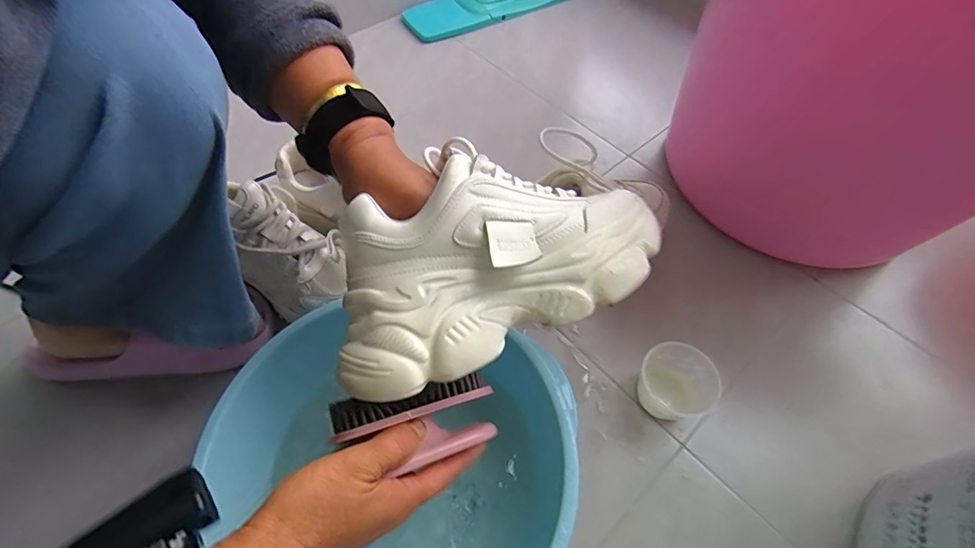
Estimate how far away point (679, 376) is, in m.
0.422
